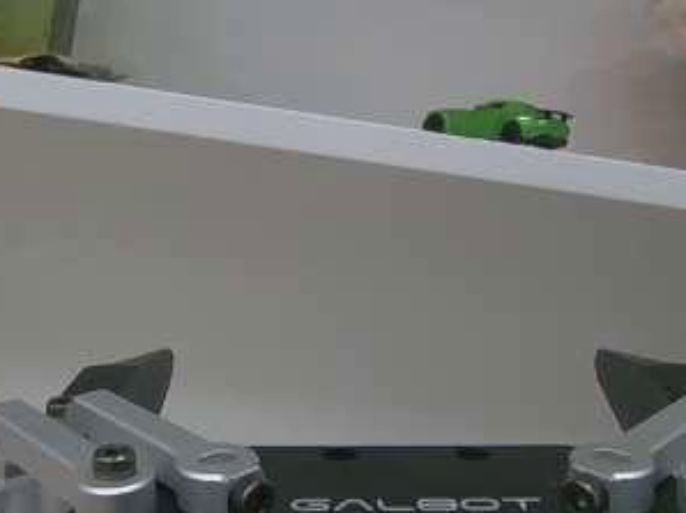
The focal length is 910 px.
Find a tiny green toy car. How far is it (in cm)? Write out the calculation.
Position in the image: (512, 123)
Edge pixels: (435, 110), (569, 130)
Apparent span = √((569 − 435)² + (130 − 110)²) = 135 px
Physical span ≈ 7.4 cm
Distance from the camera = focal length × physical span / apparent span = 910 × 7.4 / 135 = 49.9 cm
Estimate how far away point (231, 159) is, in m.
0.65
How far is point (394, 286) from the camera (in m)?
0.66
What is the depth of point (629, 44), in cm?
66.5
